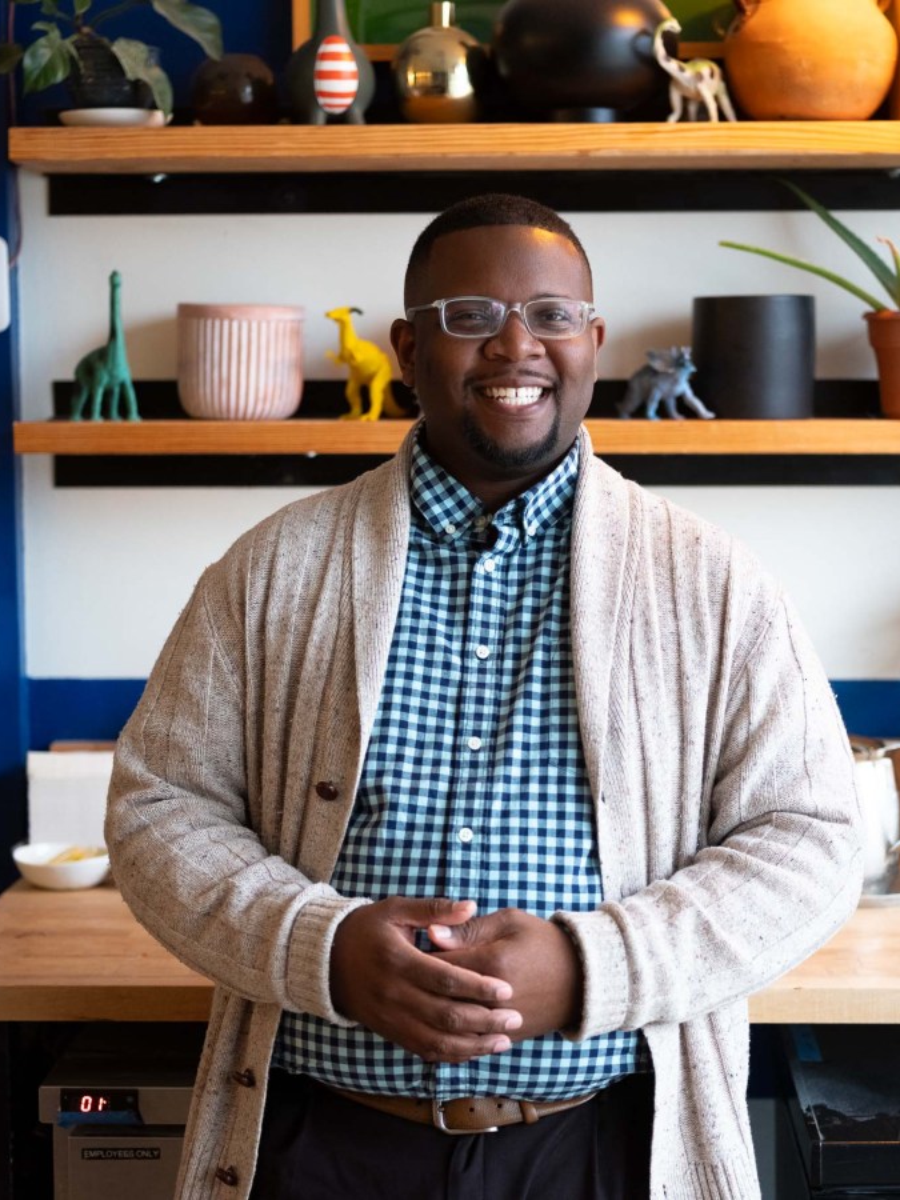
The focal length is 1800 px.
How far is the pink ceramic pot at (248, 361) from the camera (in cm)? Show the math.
Opposite edges: (177, 361), (303, 361)
True span ≈ 17.8 cm
Apparent span = 303 - 177 = 126 px
Distance = focal length · true span / apparent span = 1800 · 17.8 / 126 = 254.3 cm
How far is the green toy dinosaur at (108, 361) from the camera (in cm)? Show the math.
Opposite edges: (114, 270), (114, 421)
True span ≈ 21.7 cm
Apparent span = 421 - 270 = 151 px
Distance = focal length · true span / apparent span = 1800 · 21.7 / 151 = 258.7 cm
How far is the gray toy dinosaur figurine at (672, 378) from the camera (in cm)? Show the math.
Opposite edges: (618, 414), (715, 414)
True span ≈ 13.8 cm
Apparent span = 715 - 618 = 97 px
Distance = focal length · true span / apparent span = 1800 · 13.8 / 97 = 256.1 cm
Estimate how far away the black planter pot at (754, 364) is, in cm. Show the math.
Opposite edges: (754, 295), (755, 419)
True span ≈ 17.6 cm
Apparent span = √((755 - 754)² + (419 - 295)²) = 124 px
Distance = focal length · true span / apparent span = 1800 · 17.6 / 124 = 255.5 cm
